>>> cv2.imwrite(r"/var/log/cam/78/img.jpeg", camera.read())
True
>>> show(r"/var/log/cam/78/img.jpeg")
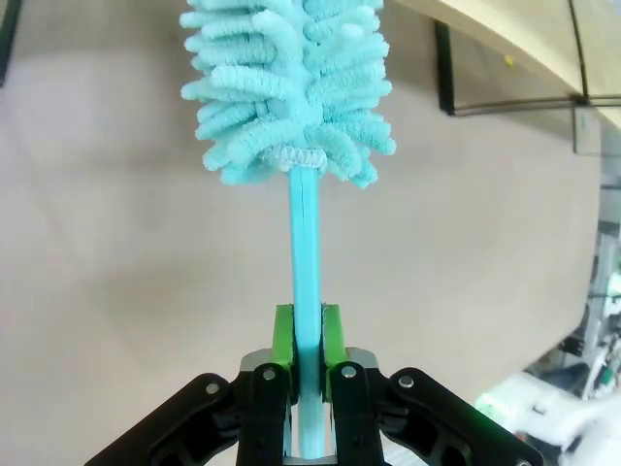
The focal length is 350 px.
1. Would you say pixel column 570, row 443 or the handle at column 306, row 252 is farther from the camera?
pixel column 570, row 443
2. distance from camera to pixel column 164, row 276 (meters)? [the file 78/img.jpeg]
0.235 meters
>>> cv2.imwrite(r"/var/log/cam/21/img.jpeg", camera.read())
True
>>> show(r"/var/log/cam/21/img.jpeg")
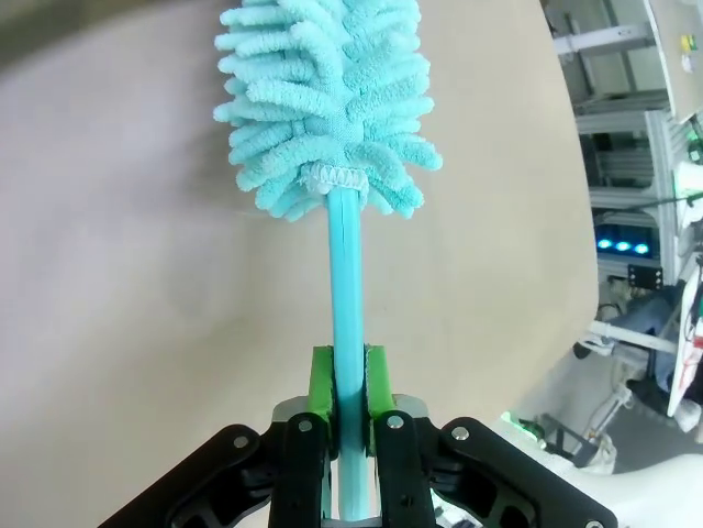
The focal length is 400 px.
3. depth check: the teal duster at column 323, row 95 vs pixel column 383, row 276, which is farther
pixel column 383, row 276
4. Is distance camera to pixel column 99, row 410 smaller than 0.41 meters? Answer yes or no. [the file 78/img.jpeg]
yes
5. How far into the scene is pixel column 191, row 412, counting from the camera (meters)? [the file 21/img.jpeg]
0.214 meters
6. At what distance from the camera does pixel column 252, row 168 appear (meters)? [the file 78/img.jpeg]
0.113 meters
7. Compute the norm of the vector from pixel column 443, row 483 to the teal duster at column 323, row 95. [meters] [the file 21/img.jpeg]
0.114 meters
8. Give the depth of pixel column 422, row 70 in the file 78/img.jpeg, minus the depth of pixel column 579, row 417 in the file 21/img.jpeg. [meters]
-1.902 meters
